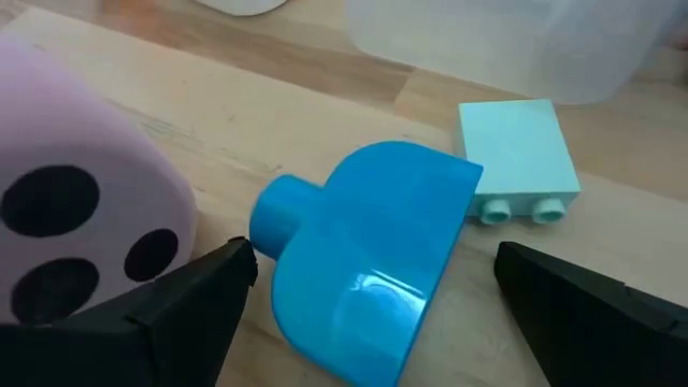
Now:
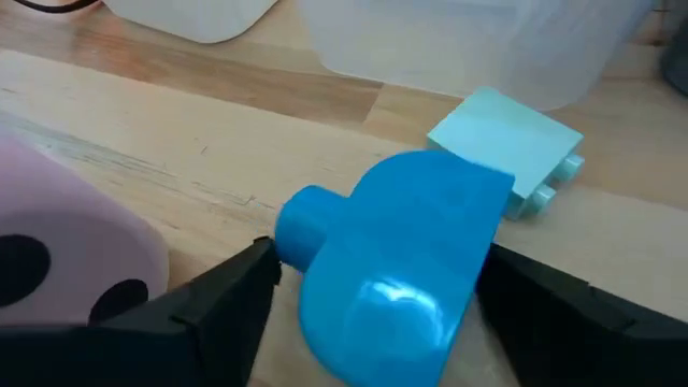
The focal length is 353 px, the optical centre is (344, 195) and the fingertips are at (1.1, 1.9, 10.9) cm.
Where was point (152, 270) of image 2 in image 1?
[184, 225]
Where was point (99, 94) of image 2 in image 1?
[127, 56]
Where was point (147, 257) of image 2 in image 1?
[182, 211]
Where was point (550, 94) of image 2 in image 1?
[578, 91]
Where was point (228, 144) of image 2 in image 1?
[256, 114]
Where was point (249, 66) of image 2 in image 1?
[282, 40]
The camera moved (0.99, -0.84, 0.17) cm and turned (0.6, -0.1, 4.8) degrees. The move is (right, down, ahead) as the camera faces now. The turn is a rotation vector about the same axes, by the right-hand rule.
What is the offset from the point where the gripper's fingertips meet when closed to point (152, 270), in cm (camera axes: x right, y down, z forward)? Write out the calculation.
Same point in image 1: (184, 225)
Lens distortion: small
Corrected for the turn = (184, 225) rotated by (-0.6, 0.1, -4.8) degrees = (188, 242)
Disparity in x = 188 - 152 = 36 px
Pixels from centre = 188 - 344 = -156 px
Depth = (focal length × move right - pixels from centre × move ahead) / disparity = (353 × 0.99 - (-156) × 0.17) / 36 = (349.47 - (-26.52)) / 36 = 375.99 / 36 = 10.4 cm
Right of the camera = (x - centre x) × depth / focal length = (152 - 344) × 10.4 / 353 = -5.7 cm
Down from the camera = (y - centre y) × depth / focal length = (270 - 195) × 10.4 / 353 = 2.2 cm
Offset = (right, down, depth) - fingertips = (-5.7, 2.2, 10.4) - (1.1, 1.9, 10.9) = (-6.8, 0.3, -0.5) cm
Would the fingertips close on that exact spot? no
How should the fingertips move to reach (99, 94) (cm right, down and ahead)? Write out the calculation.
Same point in image 1: (127, 56)
Lens distortion: small
Corrected for the turn = (127, 56) rotated by (-0.6, 0.1, -4.8) degrees = (118, 79)
Disparity in x = 118 - 99 = 19 px
Pixels from centre = 118 - 344 = -226 px
Depth = (focal length × move right - pixels from centre × move ahead) / disparity = (353 × 0.99 - (-226) × 0.17) / 19 = (349.47 - (-38.42)) / 19 = 387.89 / 19 = 20.4 cm
Right of the camera ≈ -14.4 cm
Down from the camera ≈ -5.9 cm
Offset = (right, down, depth) - fingertips = (-14.4, -5.9, 20.4) - (1.1, 1.9, 10.9) = (-15.5, -7.8, 9.5) cm
Would the fingertips close on that exact spot? no
